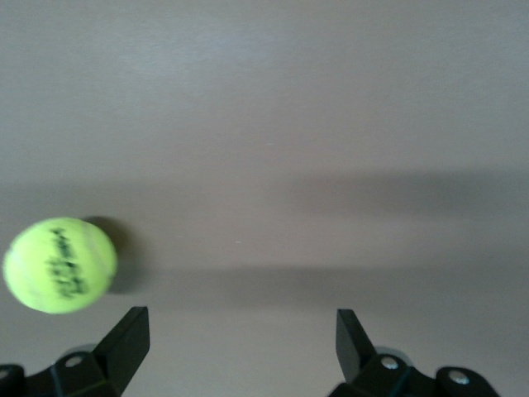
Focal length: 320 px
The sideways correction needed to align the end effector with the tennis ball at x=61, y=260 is 11 centimetres to the left.
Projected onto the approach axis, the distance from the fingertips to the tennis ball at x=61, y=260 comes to 3 centimetres.
